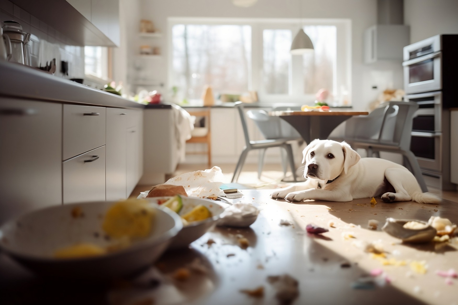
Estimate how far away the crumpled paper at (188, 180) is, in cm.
128.6
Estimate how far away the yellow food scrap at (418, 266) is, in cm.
58.5
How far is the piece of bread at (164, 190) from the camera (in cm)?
95.2
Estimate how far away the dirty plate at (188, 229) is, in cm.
63.0
